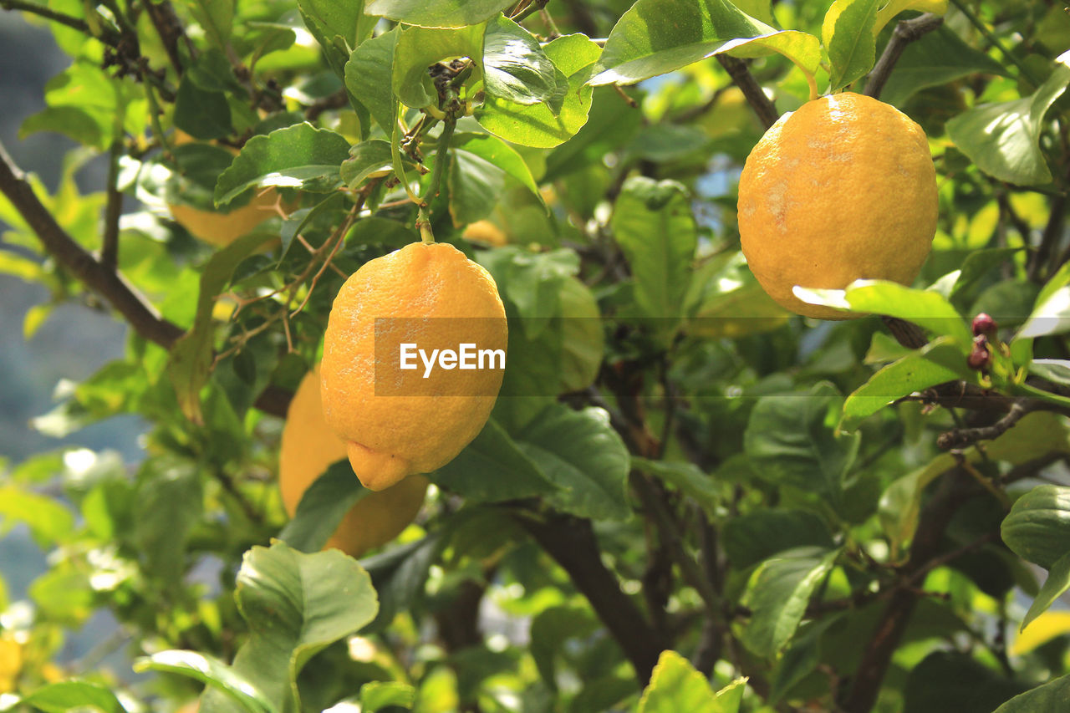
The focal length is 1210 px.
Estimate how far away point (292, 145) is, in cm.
46.0
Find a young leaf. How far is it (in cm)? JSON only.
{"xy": [292, 616], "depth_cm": 49.1}
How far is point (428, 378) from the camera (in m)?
0.418
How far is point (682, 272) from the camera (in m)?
0.694
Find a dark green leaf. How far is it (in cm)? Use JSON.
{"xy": [286, 162], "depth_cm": 45.9}
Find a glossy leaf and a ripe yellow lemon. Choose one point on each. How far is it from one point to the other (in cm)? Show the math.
Glossy leaf: at (905, 379), depth ≈ 40.0 cm
Ripe yellow lemon: at (435, 382), depth ≈ 41.9 cm
Difference across the image ≈ 15.7 cm
Depth difference = 41.9 − 40.0 = 1.9 cm
Straight-line distance = √(difference across the image² + depth difference²) = √(15.7² + 1.9²) = 15.8 cm
